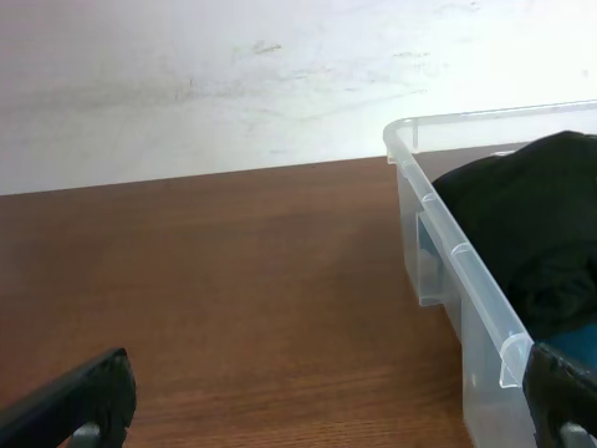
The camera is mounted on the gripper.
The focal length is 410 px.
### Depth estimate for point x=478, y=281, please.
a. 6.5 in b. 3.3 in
a. 6.5 in

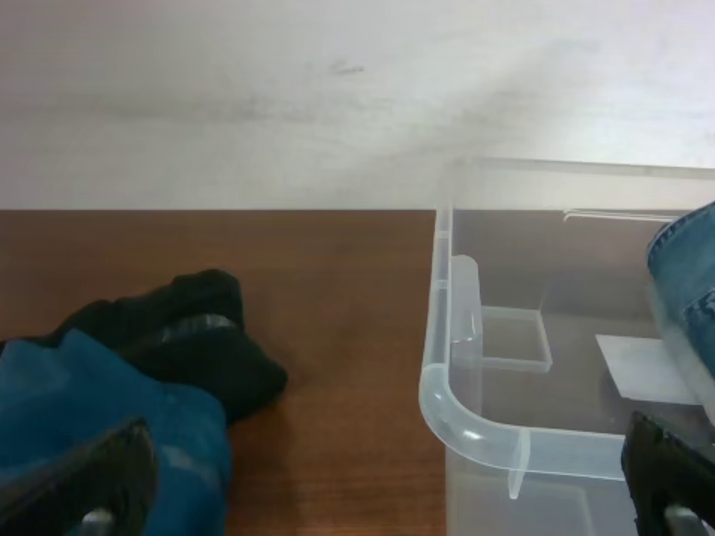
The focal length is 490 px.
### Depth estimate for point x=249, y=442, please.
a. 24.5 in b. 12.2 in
b. 12.2 in

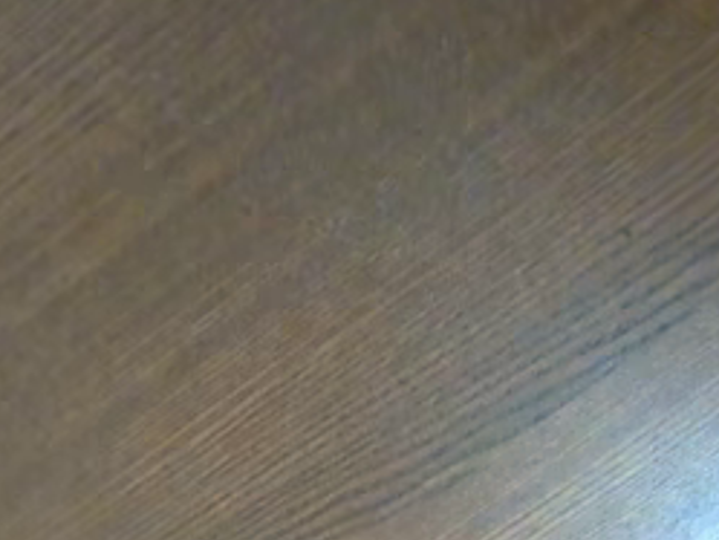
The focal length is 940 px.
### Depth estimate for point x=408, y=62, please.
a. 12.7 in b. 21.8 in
a. 12.7 in

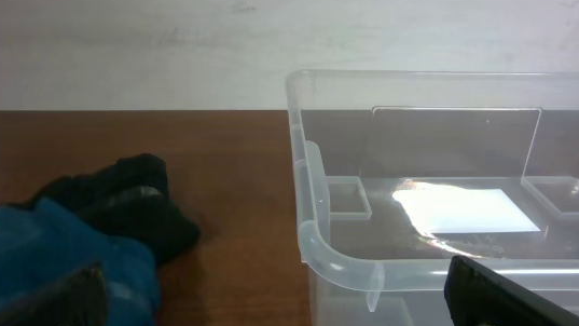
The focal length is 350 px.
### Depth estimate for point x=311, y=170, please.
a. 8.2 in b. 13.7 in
a. 8.2 in

